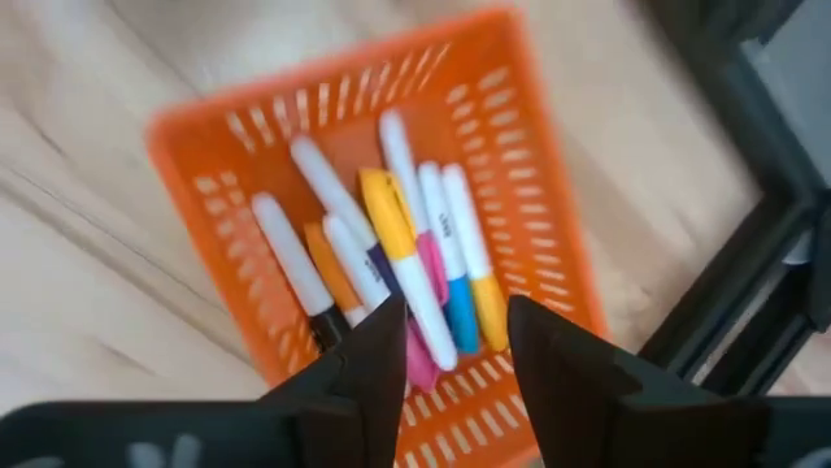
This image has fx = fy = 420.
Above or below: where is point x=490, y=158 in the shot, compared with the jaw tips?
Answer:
Above
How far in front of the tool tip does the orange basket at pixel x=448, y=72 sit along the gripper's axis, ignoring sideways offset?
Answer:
0.073 metres
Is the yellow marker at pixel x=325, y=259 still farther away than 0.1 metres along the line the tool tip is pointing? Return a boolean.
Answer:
False
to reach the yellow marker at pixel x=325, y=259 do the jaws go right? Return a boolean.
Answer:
False
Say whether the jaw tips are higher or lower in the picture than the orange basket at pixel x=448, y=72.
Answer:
Lower
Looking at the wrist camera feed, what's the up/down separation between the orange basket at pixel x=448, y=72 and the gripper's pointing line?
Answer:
Up: 0.058 metres
